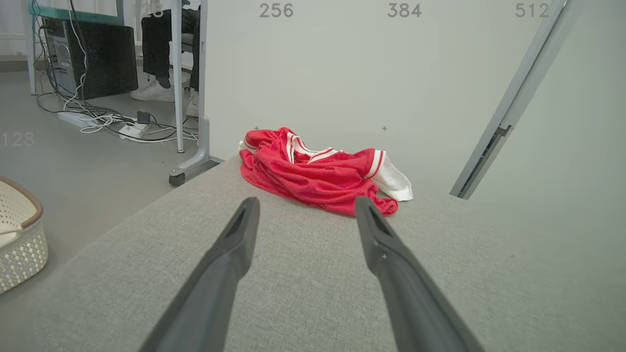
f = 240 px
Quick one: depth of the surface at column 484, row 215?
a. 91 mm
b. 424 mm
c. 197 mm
b.
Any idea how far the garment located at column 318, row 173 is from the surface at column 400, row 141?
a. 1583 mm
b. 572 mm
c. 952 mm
b.
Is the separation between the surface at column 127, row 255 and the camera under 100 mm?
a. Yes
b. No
b.
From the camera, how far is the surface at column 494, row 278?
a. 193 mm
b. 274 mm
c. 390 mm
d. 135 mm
b.
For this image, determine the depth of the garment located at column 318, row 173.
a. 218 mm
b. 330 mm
b.
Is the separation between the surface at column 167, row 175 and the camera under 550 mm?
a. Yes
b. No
b.
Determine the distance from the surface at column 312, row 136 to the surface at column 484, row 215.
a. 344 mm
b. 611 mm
b.
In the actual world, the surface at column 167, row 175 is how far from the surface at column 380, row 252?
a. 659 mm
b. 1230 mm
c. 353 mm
b.
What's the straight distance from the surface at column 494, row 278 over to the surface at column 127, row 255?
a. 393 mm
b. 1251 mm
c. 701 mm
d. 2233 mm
a.
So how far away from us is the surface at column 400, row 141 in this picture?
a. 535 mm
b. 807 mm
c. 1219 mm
b.
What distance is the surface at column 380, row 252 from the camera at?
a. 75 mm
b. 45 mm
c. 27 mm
a.
